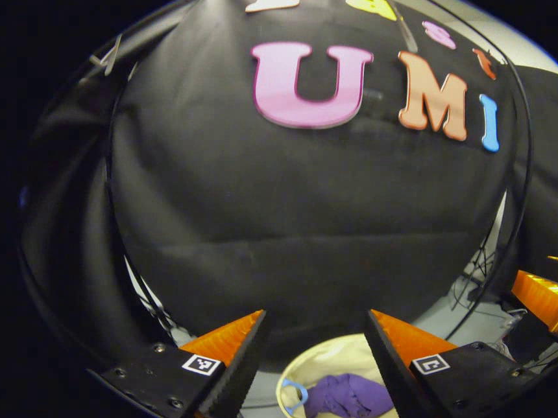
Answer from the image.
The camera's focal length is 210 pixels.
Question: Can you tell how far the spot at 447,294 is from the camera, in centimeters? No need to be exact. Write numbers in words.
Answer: seventy-eight centimetres

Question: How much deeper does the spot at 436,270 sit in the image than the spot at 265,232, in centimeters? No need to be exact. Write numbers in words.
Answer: nine centimetres

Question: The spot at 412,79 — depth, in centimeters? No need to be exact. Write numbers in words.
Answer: thirty-three centimetres

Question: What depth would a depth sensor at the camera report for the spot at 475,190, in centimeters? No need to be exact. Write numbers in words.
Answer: forty-four centimetres

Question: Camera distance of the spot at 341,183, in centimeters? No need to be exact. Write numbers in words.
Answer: forty-two centimetres

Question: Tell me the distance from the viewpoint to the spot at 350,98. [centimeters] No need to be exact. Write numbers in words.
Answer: thirty-six centimetres

